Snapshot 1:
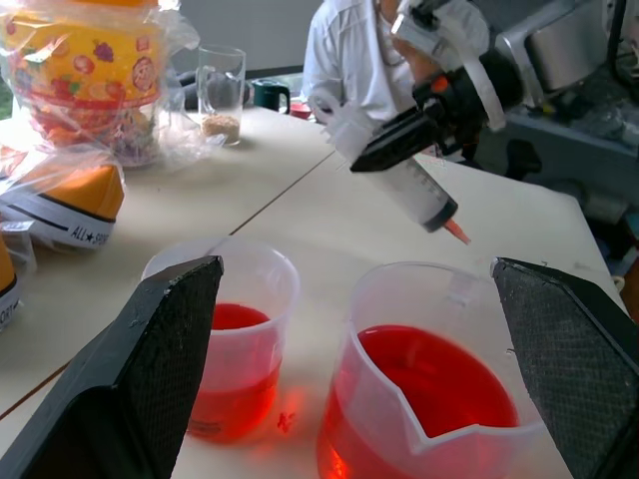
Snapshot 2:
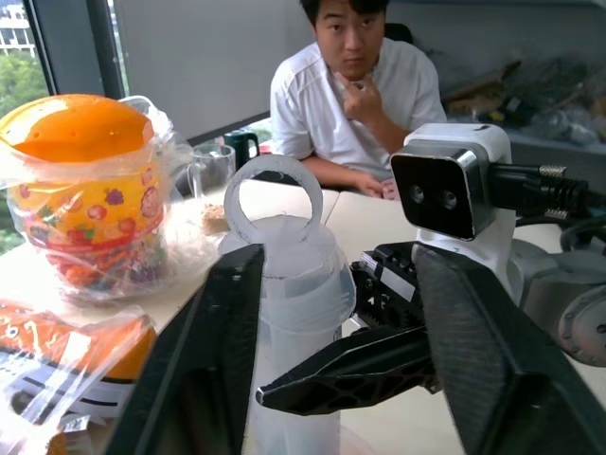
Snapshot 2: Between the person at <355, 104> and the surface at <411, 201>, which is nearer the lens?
surface at <411, 201>
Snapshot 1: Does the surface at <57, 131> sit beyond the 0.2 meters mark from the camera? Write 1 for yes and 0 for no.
1
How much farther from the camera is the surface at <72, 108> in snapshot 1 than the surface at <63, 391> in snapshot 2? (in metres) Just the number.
0.140
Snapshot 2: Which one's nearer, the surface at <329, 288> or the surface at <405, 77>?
surface at <329, 288>
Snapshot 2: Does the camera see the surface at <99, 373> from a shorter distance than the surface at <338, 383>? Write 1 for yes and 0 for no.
0
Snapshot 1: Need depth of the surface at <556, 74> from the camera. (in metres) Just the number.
0.257
